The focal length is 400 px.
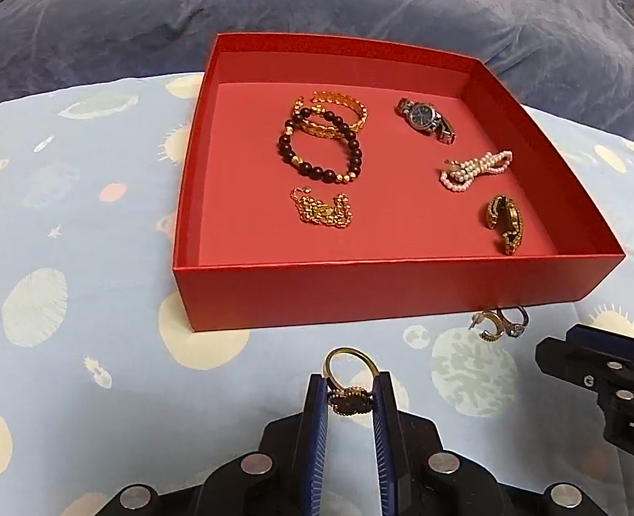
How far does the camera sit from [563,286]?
199mm

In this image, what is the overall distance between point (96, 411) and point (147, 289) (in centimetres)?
6.8

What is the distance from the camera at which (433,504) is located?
6.4 cm

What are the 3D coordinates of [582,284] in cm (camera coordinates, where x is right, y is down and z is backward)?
(16.0, 1.3, -20.2)

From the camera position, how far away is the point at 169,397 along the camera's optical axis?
16.1 centimetres

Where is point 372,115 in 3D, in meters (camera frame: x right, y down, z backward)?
(0.044, -0.119, -0.313)

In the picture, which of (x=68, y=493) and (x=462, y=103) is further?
(x=462, y=103)

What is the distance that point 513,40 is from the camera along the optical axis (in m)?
0.70

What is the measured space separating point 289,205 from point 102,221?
11.6 cm

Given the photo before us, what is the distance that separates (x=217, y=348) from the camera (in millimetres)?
179

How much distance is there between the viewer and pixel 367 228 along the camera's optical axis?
0.23 metres

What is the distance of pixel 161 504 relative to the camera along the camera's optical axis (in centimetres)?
6.4

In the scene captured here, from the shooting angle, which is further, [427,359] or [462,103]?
[462,103]

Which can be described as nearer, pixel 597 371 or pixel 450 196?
pixel 597 371

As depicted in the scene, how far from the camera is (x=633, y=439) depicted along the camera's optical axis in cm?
8.9

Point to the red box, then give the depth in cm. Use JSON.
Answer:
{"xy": [389, 287], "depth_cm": 17.3}

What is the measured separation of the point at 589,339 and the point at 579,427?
50 mm

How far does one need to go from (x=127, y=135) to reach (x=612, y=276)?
1.249ft
